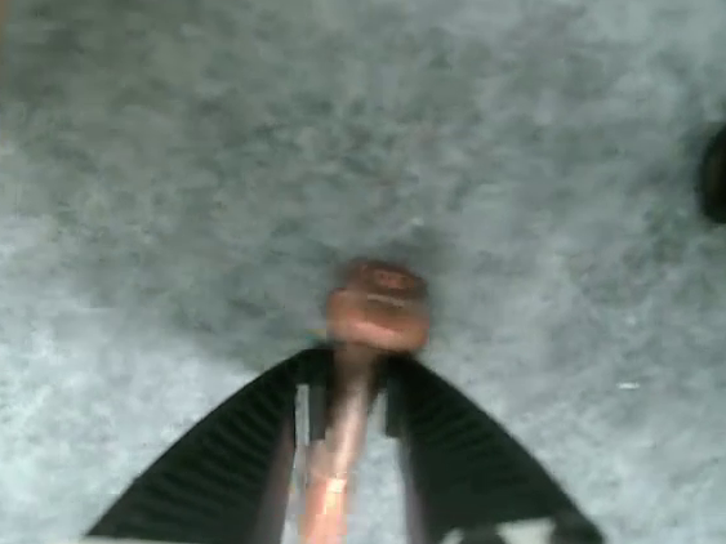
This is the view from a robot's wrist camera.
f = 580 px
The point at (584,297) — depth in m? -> 0.119 m
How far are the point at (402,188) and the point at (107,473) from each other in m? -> 0.096 m
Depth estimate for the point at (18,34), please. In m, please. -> 0.099 m
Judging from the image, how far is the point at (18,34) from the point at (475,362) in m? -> 0.105 m
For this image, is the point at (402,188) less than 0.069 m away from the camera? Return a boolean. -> False
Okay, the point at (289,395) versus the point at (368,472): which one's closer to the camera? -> The point at (289,395)
